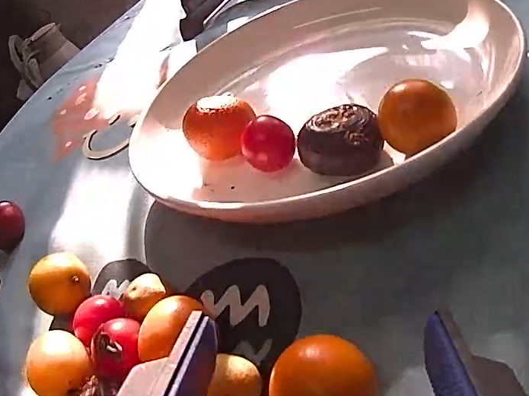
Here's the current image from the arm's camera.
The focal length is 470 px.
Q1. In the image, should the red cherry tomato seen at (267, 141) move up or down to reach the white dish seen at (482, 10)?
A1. up

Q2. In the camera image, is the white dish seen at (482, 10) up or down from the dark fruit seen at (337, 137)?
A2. up

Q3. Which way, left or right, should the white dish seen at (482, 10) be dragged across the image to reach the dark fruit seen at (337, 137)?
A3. left

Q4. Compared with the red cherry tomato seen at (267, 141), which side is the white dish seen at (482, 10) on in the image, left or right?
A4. right

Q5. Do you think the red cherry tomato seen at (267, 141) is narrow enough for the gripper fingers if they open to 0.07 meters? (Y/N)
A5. Y

